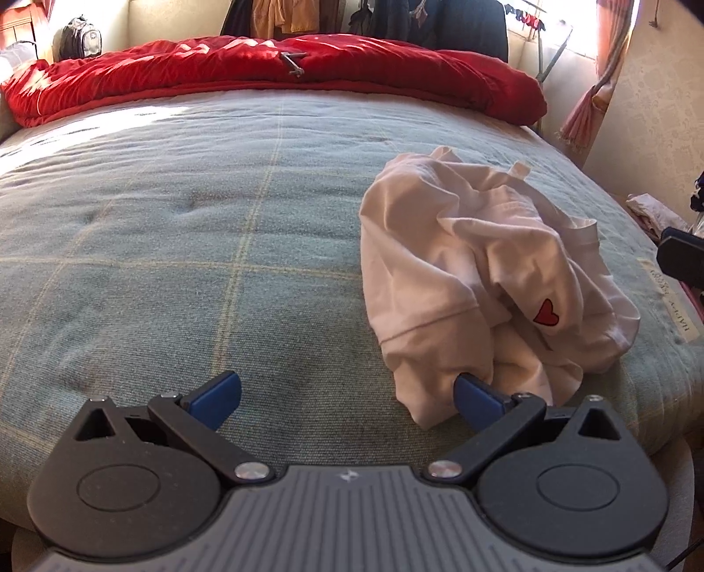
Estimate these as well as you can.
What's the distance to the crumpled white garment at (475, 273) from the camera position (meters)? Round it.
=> roughly 0.16m
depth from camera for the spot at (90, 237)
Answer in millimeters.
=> roughly 216mm
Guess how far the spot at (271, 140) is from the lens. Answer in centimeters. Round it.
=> roughly 39cm
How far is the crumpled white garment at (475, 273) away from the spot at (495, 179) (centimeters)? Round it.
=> roughly 9cm
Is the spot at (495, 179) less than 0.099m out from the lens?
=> nope
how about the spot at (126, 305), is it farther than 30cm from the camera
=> nope
